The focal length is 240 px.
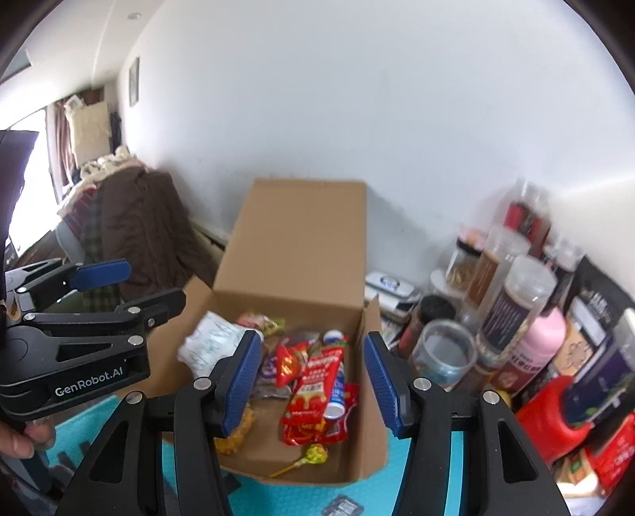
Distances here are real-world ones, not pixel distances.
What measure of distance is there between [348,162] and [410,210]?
153mm

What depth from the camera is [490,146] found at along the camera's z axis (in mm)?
263

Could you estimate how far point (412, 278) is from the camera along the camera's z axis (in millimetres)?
465

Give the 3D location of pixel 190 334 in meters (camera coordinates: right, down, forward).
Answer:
(-0.166, 0.085, 0.295)

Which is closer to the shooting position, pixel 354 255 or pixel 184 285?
pixel 354 255

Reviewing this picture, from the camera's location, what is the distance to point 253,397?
0.945ft

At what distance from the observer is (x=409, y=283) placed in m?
0.464

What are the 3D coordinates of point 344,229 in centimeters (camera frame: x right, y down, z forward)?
(5.2, -6.9, 39.7)

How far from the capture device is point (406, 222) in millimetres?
423

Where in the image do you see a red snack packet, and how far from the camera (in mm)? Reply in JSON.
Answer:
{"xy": [315, 381], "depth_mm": 271}

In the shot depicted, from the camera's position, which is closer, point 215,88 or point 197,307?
point 197,307

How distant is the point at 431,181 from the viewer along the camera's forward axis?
1.176 feet

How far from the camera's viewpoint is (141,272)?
2.089ft

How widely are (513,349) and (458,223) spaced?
0.229 meters

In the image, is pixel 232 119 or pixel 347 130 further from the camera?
pixel 232 119

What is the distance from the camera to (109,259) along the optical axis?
21.11 inches

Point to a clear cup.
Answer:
[444,353]

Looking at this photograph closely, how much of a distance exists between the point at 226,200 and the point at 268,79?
44.4 cm

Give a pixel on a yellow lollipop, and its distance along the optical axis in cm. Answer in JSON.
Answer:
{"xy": [313, 454], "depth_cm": 22.4}

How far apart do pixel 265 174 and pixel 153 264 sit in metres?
0.458

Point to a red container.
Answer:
(544,413)
